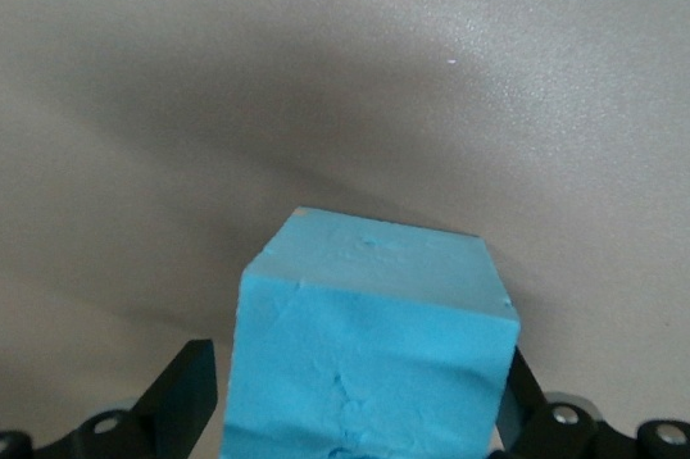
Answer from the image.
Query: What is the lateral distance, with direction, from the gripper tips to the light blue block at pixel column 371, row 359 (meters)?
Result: right: 0.007 metres
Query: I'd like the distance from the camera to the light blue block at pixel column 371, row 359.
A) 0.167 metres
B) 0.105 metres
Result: B
